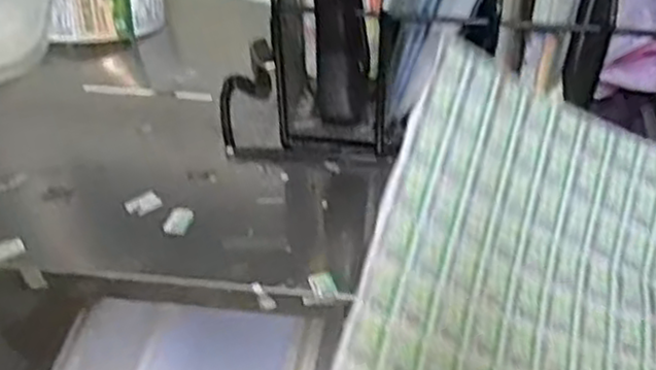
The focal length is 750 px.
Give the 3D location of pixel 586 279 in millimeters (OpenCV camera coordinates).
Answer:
(145, 54, 413)

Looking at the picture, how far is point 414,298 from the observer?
37.0 centimetres

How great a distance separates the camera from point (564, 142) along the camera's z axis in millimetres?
444

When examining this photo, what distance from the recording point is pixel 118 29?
79.8 cm

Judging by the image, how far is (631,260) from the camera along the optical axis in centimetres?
42.8

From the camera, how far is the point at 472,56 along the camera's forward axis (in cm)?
44.1

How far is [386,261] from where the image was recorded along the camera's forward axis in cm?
37.6

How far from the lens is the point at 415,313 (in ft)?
1.21

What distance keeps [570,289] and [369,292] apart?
12.0 cm

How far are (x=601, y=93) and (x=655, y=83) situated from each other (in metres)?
0.04

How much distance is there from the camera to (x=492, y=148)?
426 millimetres

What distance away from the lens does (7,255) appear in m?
0.59

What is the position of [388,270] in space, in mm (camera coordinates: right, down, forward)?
(31, 44, 374)

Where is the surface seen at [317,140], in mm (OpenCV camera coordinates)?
(-8, -36, 675)

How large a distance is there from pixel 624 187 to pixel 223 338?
0.83 metres

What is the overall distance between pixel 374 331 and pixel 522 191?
0.424ft
